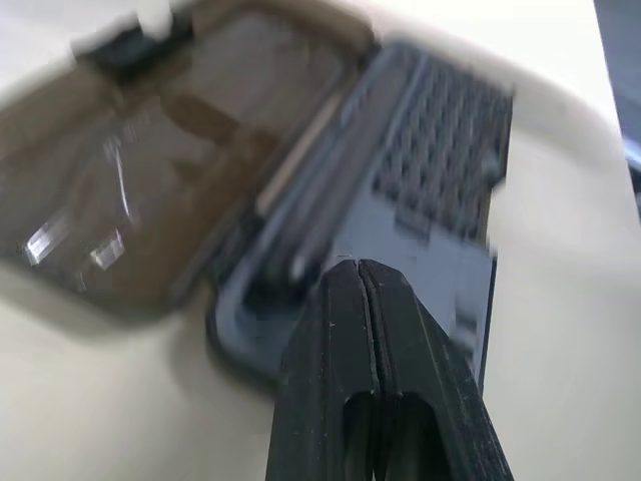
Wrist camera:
Estimate the camera's range to the spot at pixel column 444, row 299. I need it in inches. A rough figure will do. Return JSON.
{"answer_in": 5}

Seen from the camera, which is farther off, the spot at pixel column 476, row 345 or the spot at pixel column 252, row 135? Return JSON.
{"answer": "spot at pixel column 252, row 135"}

How far would I have to move to get from the spot at pixel column 258, row 46 to the spot at pixel column 418, row 95 in a straight line? I need it in inches. A rough figure will do. Return JSON.
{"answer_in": 3}

What is the distance between the camera and the spot at pixel column 43, row 91? I need it in inches. A rough figure will do. Return JSON.
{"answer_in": 5}

the camera and the spot at pixel column 435, row 137 more than 2.9in apart? Return JSON.
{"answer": true}

Say the depth of the spot at pixel column 258, row 46. I need it in inches. A rough figure will do. Return JSON.
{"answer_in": 7}

